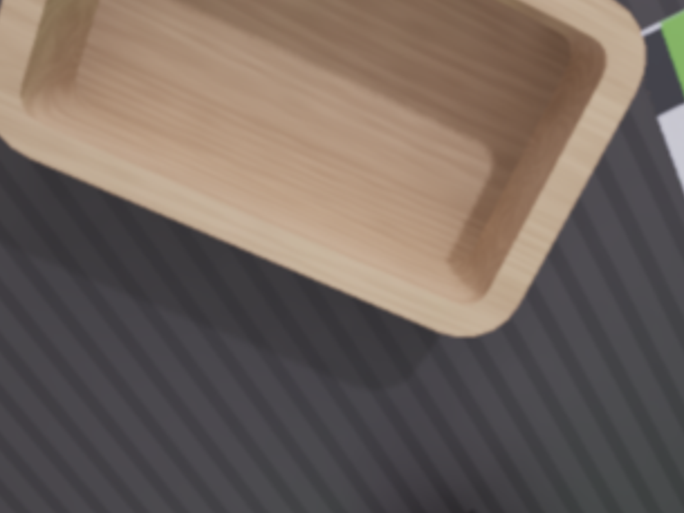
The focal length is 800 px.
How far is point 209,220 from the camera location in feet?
0.539

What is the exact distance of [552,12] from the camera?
0.491 ft

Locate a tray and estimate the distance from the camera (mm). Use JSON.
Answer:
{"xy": [317, 88], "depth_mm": 185}

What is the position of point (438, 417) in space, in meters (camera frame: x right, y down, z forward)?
(0.026, 0.044, 0.212)

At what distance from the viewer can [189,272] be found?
20.3cm

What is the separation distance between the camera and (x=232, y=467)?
219 mm

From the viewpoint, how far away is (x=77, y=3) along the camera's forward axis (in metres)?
0.170

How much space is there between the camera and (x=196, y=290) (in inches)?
8.04

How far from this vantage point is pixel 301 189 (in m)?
0.192

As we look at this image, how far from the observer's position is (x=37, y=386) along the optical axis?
0.214m
